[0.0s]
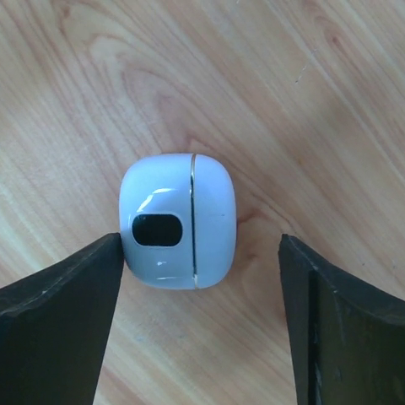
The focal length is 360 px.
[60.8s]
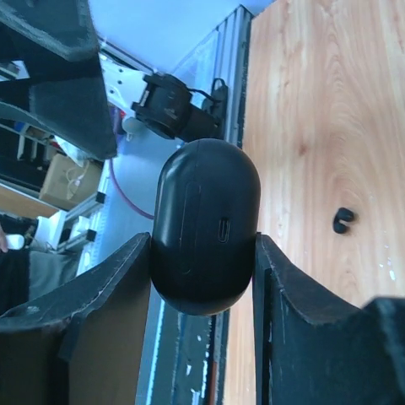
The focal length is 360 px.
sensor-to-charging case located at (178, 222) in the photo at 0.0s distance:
0.131 meters.
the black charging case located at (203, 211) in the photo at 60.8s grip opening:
0.038 meters.
